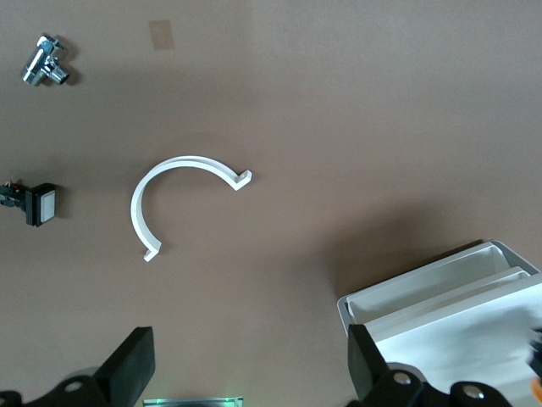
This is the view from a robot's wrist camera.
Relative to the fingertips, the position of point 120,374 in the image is lower.
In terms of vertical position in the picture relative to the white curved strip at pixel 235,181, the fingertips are further down.
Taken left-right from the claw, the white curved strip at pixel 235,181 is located 0.040 metres left.
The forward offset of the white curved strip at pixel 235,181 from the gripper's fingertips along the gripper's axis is 0.273 metres.
